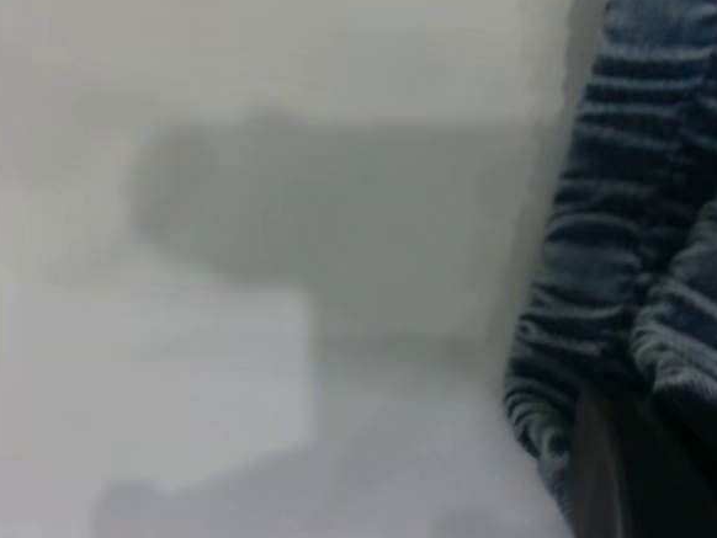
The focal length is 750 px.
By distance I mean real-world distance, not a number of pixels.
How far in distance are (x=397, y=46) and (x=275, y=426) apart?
0.284 ft

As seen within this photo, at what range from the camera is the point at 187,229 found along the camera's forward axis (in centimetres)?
16.3

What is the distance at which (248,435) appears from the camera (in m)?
0.168

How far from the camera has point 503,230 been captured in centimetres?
16.4

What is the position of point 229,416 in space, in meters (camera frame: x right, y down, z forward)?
(-0.029, 0.033, 0.168)

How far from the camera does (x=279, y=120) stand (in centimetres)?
16.0

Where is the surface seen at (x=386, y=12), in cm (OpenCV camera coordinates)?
(0.6, -5.3, 15.8)

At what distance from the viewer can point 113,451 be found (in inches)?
6.61

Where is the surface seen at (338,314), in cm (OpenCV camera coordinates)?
(-0.4, 1.0, 16.5)

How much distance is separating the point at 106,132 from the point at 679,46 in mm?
114

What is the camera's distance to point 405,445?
0.169 meters

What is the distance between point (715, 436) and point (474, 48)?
0.298ft

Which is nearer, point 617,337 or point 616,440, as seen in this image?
point 616,440

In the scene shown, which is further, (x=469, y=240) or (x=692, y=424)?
(x=469, y=240)

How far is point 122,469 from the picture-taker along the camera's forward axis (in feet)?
0.552

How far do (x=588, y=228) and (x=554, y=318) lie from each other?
0.74 inches

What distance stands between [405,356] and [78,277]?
0.240 ft

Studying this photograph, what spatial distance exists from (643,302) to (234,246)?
0.084 m

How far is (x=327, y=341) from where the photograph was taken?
0.544ft

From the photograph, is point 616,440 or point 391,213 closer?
point 616,440

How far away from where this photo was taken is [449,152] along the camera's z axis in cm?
16.2
